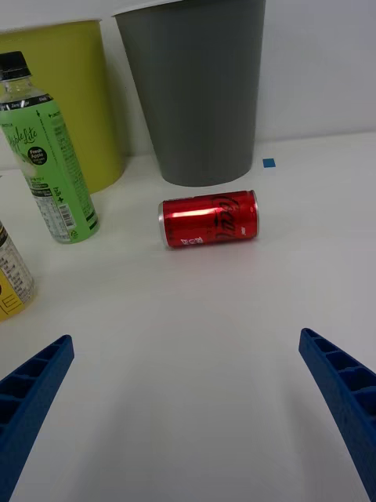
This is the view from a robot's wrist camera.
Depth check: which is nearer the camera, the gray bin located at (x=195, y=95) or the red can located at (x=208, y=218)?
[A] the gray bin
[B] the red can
B
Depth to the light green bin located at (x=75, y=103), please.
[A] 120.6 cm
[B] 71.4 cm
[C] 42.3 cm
C
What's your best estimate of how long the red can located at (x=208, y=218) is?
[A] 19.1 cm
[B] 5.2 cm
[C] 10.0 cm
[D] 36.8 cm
C
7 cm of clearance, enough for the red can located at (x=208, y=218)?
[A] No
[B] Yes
B
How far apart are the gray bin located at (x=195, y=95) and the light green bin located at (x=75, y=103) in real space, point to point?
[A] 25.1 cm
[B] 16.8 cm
B
